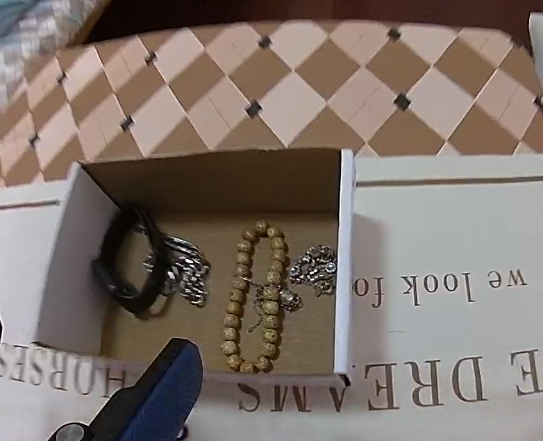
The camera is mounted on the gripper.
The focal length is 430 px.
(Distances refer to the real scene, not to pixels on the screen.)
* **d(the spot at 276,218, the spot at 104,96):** 24.1 centimetres.
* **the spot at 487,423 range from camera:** 21.1 centimetres.
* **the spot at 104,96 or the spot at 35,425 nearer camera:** The spot at 35,425.
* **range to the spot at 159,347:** 27.6 centimetres.
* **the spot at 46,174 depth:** 37.3 centimetres.
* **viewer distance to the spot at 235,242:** 29.8 centimetres.
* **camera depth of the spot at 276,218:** 29.9 centimetres.
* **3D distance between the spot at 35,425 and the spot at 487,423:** 32.2 centimetres.
